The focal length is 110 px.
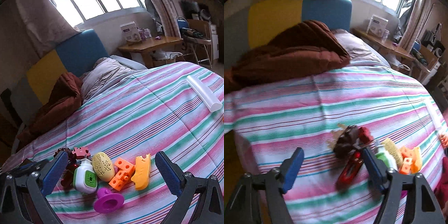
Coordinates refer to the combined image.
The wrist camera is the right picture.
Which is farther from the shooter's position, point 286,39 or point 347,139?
point 286,39

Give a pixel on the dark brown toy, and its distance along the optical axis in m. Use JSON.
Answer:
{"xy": [345, 143], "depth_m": 0.155}

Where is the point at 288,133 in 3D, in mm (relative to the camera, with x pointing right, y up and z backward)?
(-92, -39, -186)

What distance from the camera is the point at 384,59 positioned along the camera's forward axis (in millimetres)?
527

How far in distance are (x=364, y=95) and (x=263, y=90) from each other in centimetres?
27.2

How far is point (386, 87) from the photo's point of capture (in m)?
0.334

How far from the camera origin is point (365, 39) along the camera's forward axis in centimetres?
75.6

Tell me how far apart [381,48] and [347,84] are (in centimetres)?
63.4

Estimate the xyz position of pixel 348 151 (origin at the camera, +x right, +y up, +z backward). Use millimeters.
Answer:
(21, -63, -161)

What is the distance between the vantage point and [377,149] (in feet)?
0.583

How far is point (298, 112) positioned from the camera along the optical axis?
21.6 cm

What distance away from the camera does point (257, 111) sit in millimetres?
192

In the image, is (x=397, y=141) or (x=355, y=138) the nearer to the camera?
(x=355, y=138)

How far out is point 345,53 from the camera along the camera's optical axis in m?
0.272

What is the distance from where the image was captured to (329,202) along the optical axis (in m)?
0.129

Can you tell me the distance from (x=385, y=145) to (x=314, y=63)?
0.830ft

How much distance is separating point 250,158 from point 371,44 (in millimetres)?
992

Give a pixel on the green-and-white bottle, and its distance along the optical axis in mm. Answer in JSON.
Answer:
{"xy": [382, 156], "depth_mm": 160}

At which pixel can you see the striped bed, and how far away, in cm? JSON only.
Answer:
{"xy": [318, 107], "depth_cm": 23.3}

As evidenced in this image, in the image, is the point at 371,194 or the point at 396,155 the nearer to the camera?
the point at 371,194
